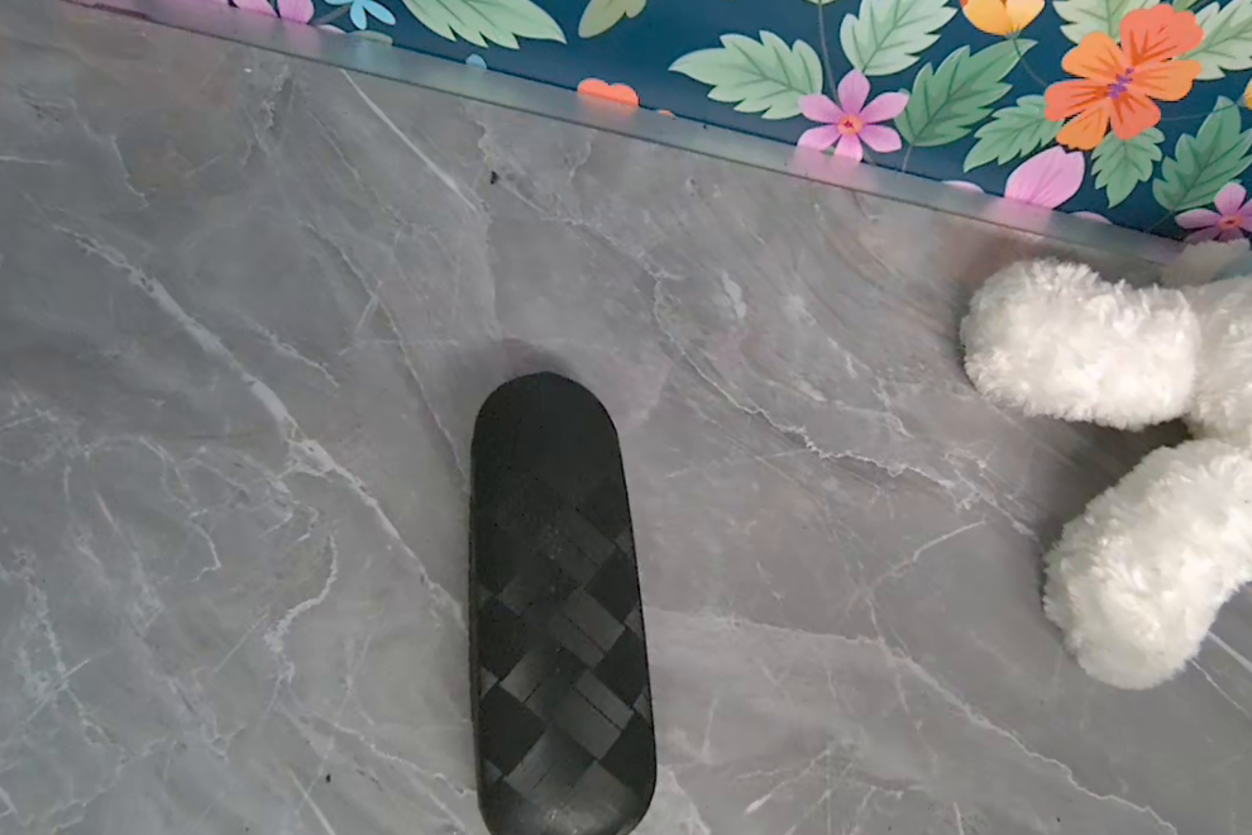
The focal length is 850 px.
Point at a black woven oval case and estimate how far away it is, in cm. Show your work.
Location: (555, 604)
Edges: (469, 624), (642, 612)
Size in pixels = √((642 - 469)² + (624 - 612)²) = 173 px
Physical size ≈ 5.8 cm
Distance from the camera = focal length · physical size / size in pixels = 850 · 5.8 / 173 = 28.5 cm
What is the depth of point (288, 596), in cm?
30.8
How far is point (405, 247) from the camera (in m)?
0.376
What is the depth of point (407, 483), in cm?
33.5
